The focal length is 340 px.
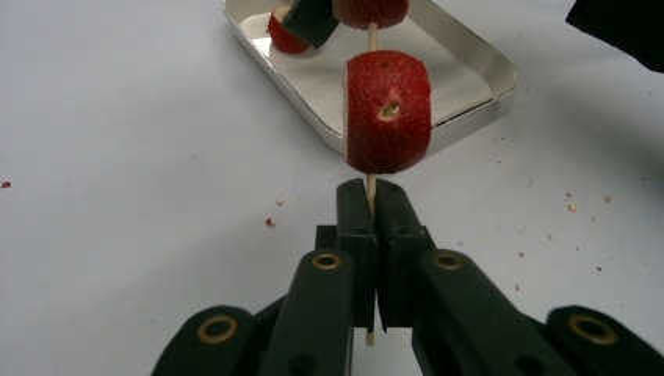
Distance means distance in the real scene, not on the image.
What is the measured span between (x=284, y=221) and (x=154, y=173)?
0.060 m

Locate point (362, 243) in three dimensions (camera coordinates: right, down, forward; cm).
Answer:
(0.7, 1.2, 7.6)

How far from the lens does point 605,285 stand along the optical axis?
15.8 cm

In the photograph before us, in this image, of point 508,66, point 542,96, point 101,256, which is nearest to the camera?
point 101,256

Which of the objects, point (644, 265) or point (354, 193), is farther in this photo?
point (644, 265)

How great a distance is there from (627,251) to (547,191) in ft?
0.152

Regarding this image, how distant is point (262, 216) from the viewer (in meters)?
0.144

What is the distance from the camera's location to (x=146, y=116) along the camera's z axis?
0.163 metres

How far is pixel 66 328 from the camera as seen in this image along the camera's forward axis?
0.108m

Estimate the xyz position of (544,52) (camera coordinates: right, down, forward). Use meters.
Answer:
(0.177, -0.114, 0.282)

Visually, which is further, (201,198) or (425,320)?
(201,198)

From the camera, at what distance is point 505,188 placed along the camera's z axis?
0.596 ft

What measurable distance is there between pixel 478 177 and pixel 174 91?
16.7 cm

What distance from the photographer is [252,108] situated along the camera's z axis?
180 millimetres

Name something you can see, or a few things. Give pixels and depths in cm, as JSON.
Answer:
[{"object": "thin wooden skewer", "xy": [371, 187], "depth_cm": 9.2}]

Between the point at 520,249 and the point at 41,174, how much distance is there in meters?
0.211

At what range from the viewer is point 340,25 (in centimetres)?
23.5

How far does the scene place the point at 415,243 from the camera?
0.073 m
